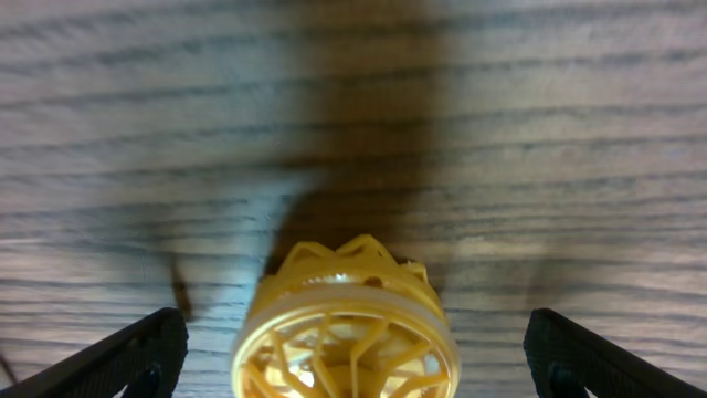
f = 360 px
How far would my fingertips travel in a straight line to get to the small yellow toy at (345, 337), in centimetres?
Something like 2.4 centimetres.
